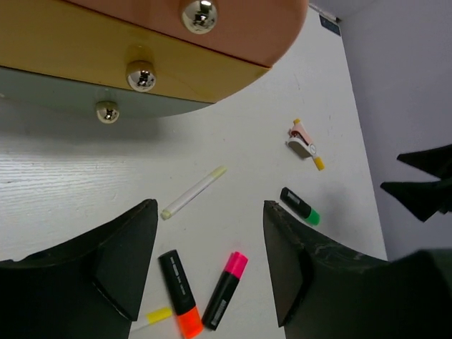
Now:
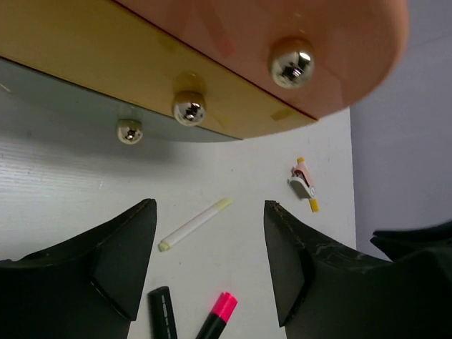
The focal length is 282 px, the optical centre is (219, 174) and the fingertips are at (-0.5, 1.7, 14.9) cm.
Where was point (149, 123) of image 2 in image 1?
[123, 101]
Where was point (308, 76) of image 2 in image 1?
[213, 19]
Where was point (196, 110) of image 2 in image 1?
[147, 76]
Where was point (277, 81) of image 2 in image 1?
[192, 30]
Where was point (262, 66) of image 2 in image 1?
[176, 19]
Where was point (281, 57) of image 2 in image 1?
[187, 7]
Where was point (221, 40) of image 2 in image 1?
[136, 6]
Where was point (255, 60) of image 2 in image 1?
[169, 15]
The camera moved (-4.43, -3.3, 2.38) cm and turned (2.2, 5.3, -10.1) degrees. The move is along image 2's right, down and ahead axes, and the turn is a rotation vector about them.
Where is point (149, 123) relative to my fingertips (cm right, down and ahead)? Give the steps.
Match in image 1: (123, 101)
Lens distortion: small
Without the rotation = (123, 101) rotated by (-2.2, -5.3, 10.1) degrees = (108, 92)
Parallax in x = 108 − 149 = -41 px
Pixels from centre = 108 − 219 = -111 px
Depth = (focal length × move right − pixels from centre × move ahead) / parallax = (282 × (-4.43) − (-111) × 2.38) / (-41) = (-1249.26 − (-264.18)) / (-41) = -985.08 / (-41) = 24.0 cm
Right of the camera = (x − centre x) × depth / focal length = (149 − 219) × 24.0 / 282 = -6.0 cm
Down from the camera = (y − centre y) × depth / focal length = (123 − 174) × 24.0 / 282 = -4.3 cm
Offset = (right, down, depth) − fingertips = (-6.0, -4.3, 24.0) − (-0.5, 1.7, 14.9) = (-5.5, -6.0, 9.1) cm
Between the fingers? no
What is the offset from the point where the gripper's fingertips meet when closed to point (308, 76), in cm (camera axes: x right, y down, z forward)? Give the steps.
Match in image 1: (213, 19)
Lens distortion: small
Without the rotation = (213, 19) rotated by (-2.2, -5.3, 10.1) degrees = (213, 32)
Parallax in x = 213 − 308 = -95 px
Pixels from centre = 213 − 219 = -6 px
Depth = (focal length × move right − pixels from centre × move ahead) / parallax = (282 × (-4.43) − (-6) × 2.38) / (-95) = (-1249.26 − (-14.28)) / (-95) = -1234.98 / (-95) = 13.0 cm
Right of the camera = (x − centre x) × depth / focal length = (308 − 219) × 13.0 / 282 = 4.1 cm
Down from the camera = (y − centre y) × depth / focal length = (76 − 174) × 13.0 / 282 = -4.5 cm
Offset = (right, down, depth) − fingertips = (4.1, -4.5, 13.0) − (-0.5, 1.7, 14.9) = (4.6, -6.2, -1.9) cm
Between the fingers? no
